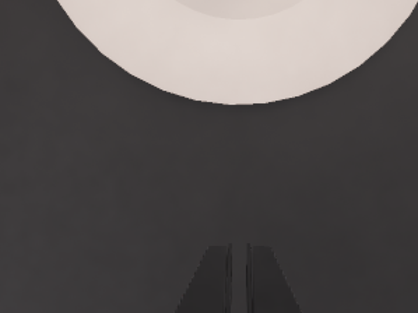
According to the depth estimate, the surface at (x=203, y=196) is forty-five centimetres from the camera.
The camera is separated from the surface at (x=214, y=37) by forty centimetres.
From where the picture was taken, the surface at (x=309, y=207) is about forty-five centimetres away.
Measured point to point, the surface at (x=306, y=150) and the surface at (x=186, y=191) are nine centimetres apart.
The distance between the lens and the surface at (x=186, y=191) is forty-five centimetres.
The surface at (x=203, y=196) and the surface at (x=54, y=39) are fifteen centimetres apart.
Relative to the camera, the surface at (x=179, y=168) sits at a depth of forty-five centimetres.
